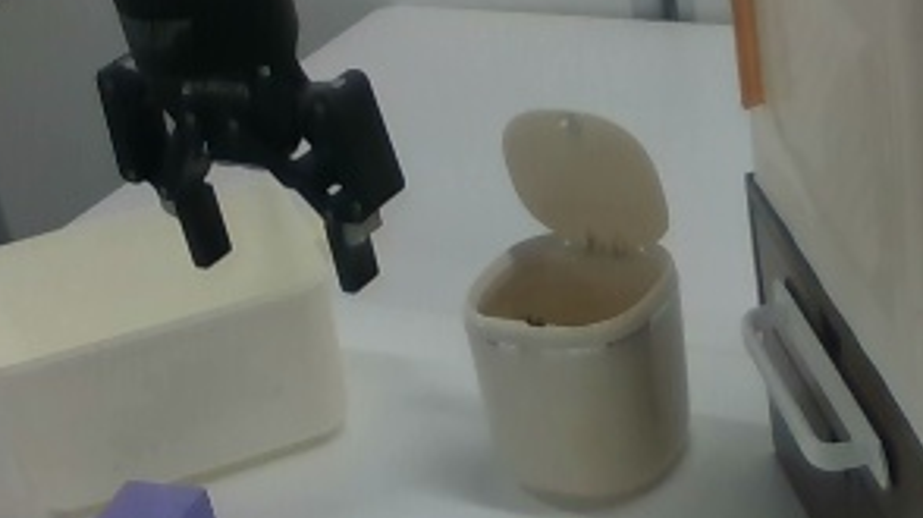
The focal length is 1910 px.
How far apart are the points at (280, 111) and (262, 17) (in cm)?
4.2
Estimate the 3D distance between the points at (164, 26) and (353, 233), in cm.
12.3
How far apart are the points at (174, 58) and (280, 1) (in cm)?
5.3
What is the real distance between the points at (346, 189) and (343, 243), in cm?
3.4
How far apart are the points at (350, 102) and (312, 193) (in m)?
0.050
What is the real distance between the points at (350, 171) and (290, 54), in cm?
5.7
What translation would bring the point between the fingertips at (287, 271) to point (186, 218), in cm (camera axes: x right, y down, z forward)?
-4.8, -2.5, -0.2
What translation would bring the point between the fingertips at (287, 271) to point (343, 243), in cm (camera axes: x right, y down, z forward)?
3.3, -0.9, -4.4
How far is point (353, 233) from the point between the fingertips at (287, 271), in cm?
6.3
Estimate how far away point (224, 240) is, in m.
0.934
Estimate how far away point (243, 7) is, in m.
0.808
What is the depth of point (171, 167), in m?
0.885
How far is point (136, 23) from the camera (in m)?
0.813
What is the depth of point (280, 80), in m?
0.831
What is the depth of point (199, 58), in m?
0.811
